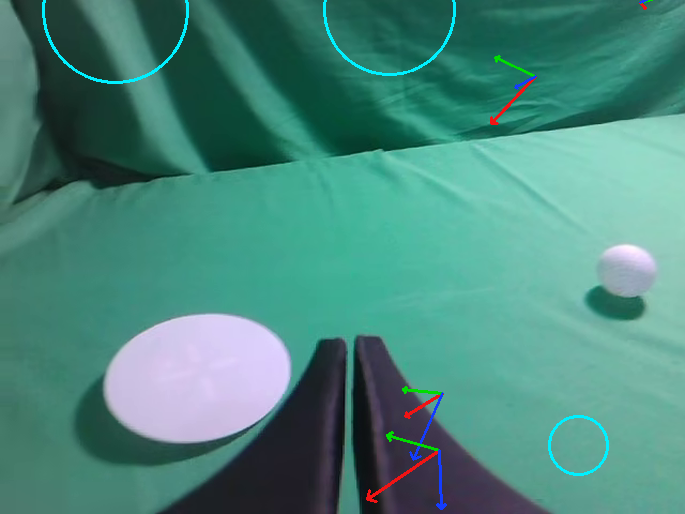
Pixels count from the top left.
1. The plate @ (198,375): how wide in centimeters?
11.9 cm
